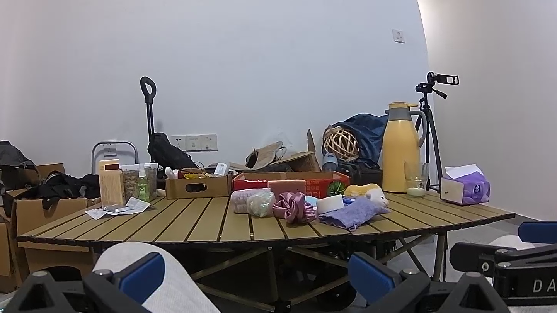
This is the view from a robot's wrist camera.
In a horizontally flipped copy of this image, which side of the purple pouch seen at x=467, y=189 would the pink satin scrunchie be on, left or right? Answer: right
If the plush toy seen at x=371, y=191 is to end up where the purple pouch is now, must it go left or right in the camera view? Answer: right
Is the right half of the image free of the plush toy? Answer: no
